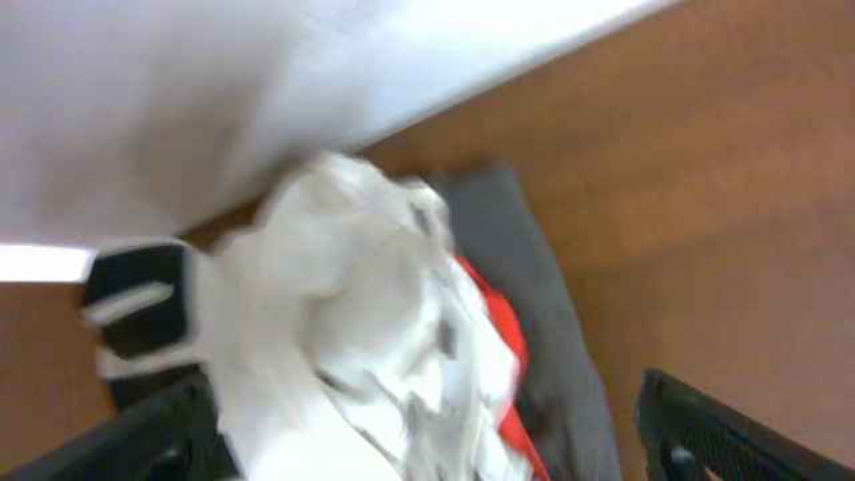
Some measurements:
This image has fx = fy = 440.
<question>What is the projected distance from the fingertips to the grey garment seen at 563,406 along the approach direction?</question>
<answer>9 centimetres</answer>
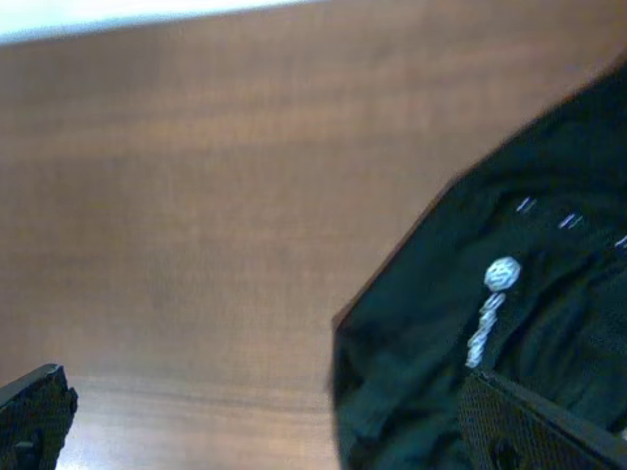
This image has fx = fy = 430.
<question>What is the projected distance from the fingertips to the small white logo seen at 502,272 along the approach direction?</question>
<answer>24 centimetres</answer>
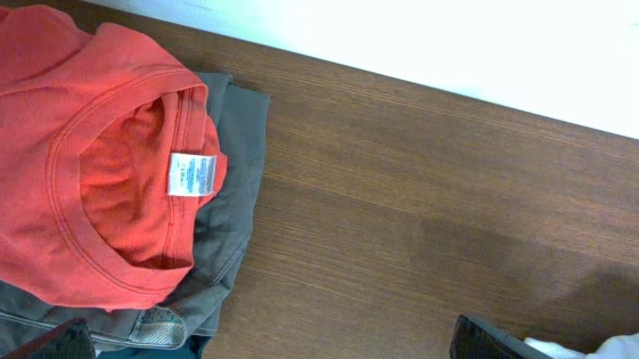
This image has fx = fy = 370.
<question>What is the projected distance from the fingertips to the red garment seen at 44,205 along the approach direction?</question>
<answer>18 centimetres</answer>
